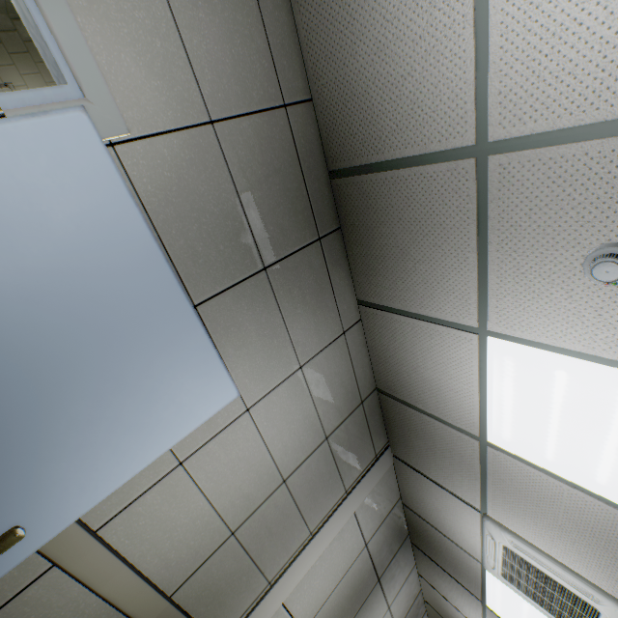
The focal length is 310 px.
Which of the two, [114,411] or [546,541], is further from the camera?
[546,541]

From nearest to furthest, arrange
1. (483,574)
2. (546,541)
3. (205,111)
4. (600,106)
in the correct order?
(600,106), (205,111), (546,541), (483,574)

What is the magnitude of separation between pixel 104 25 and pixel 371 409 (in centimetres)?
315

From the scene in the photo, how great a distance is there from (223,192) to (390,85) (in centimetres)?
99

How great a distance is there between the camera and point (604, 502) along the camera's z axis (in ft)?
5.98

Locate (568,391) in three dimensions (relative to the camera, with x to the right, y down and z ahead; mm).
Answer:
(1376, 438, 1640)

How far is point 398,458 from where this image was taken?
345cm

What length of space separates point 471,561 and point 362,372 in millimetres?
2594

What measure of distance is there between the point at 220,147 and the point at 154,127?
32 cm

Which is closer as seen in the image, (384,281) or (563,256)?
(563,256)

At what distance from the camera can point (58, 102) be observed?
3.83 ft

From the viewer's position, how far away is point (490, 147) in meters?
1.36

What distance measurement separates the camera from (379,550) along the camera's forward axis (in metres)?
3.87

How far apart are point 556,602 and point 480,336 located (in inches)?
100

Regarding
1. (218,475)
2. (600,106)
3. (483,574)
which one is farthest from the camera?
(483,574)

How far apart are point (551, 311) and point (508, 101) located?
959 millimetres

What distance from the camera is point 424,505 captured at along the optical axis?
3.54 meters

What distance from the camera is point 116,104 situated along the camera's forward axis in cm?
128

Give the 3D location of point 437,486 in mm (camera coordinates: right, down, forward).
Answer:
(1295, 1780, 3104)

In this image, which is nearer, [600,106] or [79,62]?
[600,106]

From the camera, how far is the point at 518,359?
5.77ft

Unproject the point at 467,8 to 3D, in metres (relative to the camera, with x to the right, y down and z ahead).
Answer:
(0.60, -1.14, 1.17)

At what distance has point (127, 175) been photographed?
1377mm
